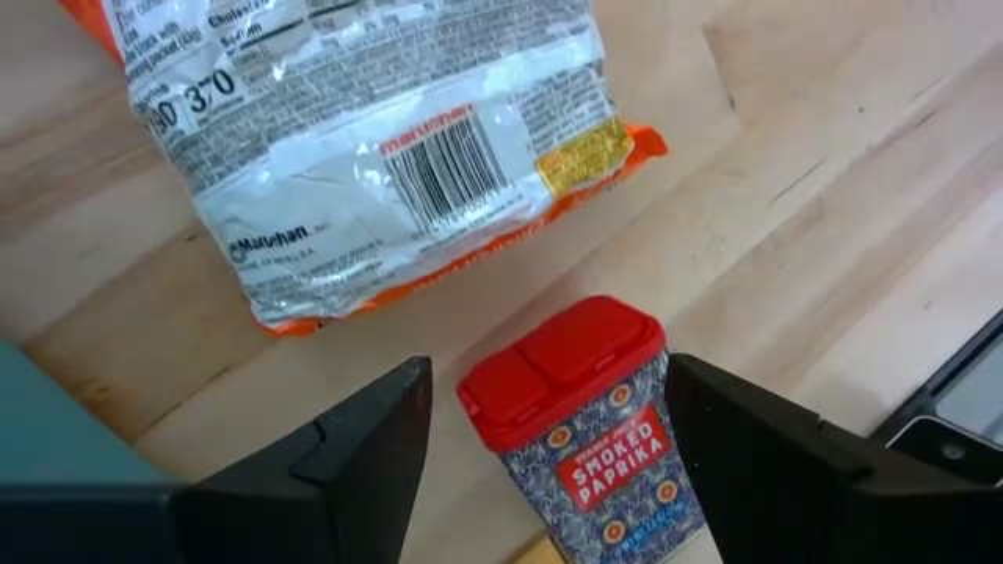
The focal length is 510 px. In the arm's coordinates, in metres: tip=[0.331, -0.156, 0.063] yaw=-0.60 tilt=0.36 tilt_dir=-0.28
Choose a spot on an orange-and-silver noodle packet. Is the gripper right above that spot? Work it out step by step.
Orange-and-silver noodle packet: at (376, 141)
Spot straight below the gripper: (462, 292)
Gap right in the picture ≈ -0.030 m
Gap up in the picture ≈ 0.050 m
Picture right, in the arm's axes = (cos(yaw), sin(yaw)) = (cos(-0.60), sin(-0.60)) = (0.825, -0.565)
Picture up, in the arm's axes = (-sin(yaw), cos(yaw)) = (0.565, 0.825)
Move = gap right · picture right + gap up · picture up = -0.030 · (0.825, -0.565) + 0.050 · (0.565, 0.825) = (0.003, 0.058) m
New position = tip + move = (0.331, -0.156) + (0.003, 0.058) = (0.334, -0.098) m
Distance to move = √(0.003² + 0.058²) = 0.058 m
Lined up (within 0.02 m)? 0.058 ≥ 0.02, so no
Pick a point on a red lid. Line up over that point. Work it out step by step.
Red lid: at (561, 367)
Spot straight below the gripper: (462, 292)
Gap right in the picture ≈ 0.021 m
Gap up in the picture ≈ -0.017 m
Picture right, in the arm's axes = (cos(yaw), sin(yaw)) = (cos(-0.60), sin(-0.60)) = (0.825, -0.565)
Picture up, in the arm's axes = (-sin(yaw), cos(yaw)) = (0.565, 0.825)
Move = gap right · picture right + gap up · picture up = 0.021 · (0.825, -0.565) + (-0.017) · (0.565, 0.825) = (0.008, -0.026) m
New position = tip + move = (0.331, -0.156) + (0.008, -0.026) = (0.339, -0.182) m
Distance to move = √(0.008² + (-0.026)²) = 0.027 m
Lined up before moving (within 0.02 m)? 0.027 ≥ 0.02, so no
